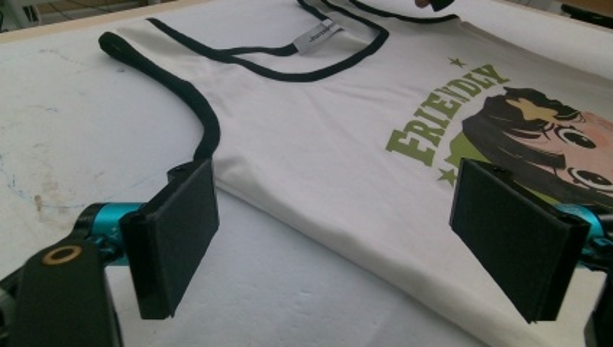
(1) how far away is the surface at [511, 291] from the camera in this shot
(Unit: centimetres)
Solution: Roughly 7.8 centimetres.
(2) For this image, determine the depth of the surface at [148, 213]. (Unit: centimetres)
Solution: Roughly 6.4 centimetres.
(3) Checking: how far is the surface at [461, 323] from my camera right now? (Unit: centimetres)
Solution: Roughly 12.1 centimetres.
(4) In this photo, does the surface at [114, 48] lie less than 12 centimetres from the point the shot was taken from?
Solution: No.
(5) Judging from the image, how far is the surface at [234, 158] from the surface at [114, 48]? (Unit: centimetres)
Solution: Roughly 15.5 centimetres.
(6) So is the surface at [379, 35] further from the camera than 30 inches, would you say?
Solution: No.
